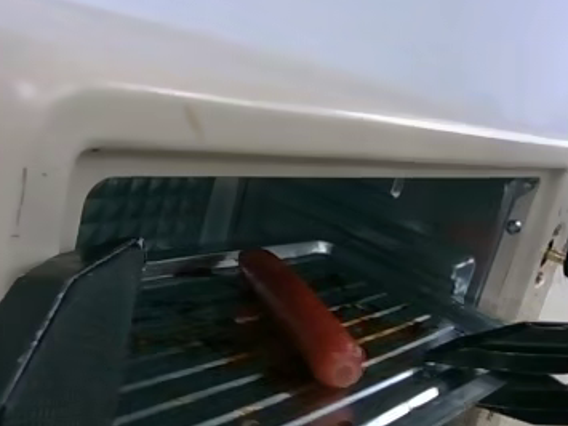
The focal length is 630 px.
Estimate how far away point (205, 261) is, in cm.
31.6
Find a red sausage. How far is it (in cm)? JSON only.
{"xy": [327, 345], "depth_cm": 23.1}
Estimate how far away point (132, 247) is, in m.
0.105
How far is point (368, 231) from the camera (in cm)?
37.6
